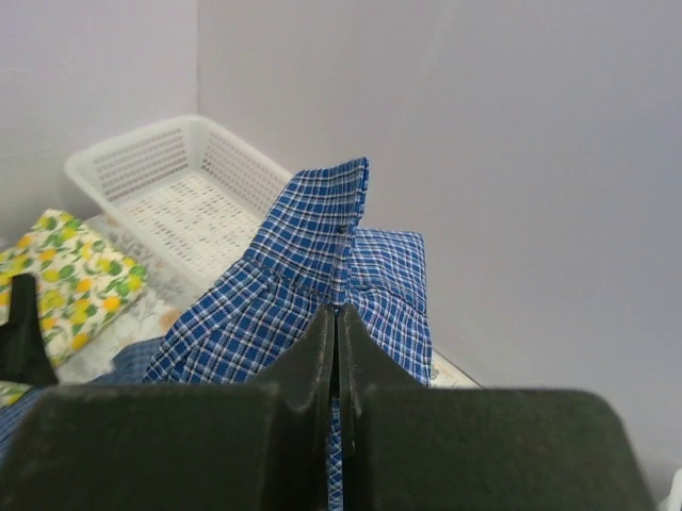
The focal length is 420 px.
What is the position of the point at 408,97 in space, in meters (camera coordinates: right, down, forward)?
(0.082, -0.199, 0.509)

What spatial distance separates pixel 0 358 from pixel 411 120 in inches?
19.22

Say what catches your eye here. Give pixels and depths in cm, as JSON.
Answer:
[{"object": "shirt", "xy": [309, 240], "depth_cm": 16.4}]

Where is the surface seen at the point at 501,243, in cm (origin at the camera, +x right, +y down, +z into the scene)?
(20.4, -2.2, 53.2)

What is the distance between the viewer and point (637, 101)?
1.238 feet

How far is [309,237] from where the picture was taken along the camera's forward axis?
164 mm

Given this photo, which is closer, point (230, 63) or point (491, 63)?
point (491, 63)

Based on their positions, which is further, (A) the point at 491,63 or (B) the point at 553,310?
(B) the point at 553,310

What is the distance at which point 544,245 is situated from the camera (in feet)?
1.64

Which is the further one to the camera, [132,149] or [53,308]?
[132,149]

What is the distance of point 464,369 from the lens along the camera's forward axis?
68.9cm

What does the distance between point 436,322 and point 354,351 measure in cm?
59.5

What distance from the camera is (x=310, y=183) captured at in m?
0.17

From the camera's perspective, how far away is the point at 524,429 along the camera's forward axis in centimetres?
3.2

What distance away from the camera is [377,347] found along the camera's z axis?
10.1cm

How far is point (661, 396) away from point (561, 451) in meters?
0.63

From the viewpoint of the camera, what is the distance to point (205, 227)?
72.4 centimetres

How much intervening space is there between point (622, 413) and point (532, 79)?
1.476 feet
